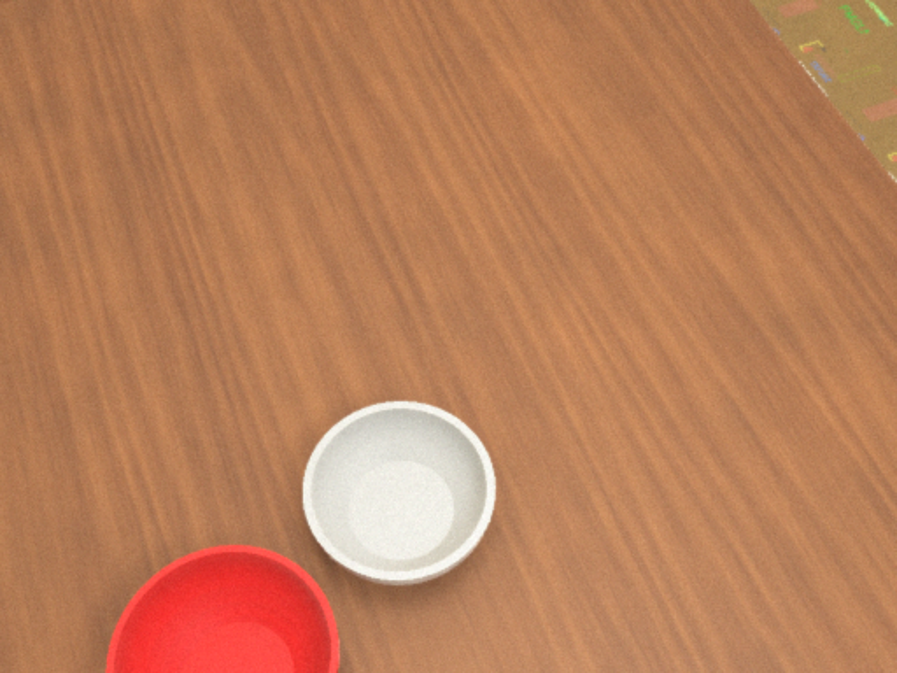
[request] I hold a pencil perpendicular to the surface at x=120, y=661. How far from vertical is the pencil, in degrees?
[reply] 80
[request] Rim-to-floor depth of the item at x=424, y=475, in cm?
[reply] 2.8
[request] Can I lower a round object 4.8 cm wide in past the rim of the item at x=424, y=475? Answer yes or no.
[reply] Yes
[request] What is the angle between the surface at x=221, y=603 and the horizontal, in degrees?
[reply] 42
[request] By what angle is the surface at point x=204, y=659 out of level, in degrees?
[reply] 0
